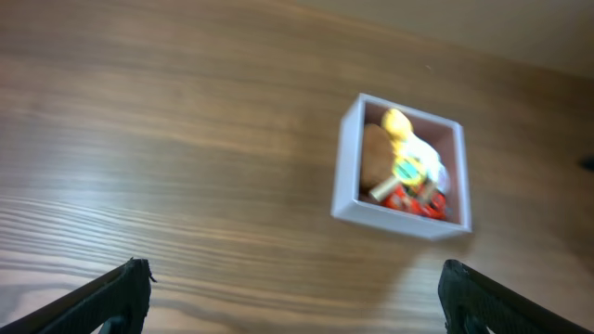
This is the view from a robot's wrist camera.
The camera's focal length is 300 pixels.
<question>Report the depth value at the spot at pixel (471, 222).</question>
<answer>0.565 m</answer>
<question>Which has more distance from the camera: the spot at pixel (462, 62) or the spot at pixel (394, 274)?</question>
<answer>the spot at pixel (462, 62)</answer>
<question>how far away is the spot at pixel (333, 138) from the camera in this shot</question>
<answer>0.561 m</answer>
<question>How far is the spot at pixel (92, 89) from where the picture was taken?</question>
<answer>0.485 m</answer>
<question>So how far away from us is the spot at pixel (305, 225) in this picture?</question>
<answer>0.484 m</answer>
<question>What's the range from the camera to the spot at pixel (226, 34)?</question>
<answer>0.594 m</answer>
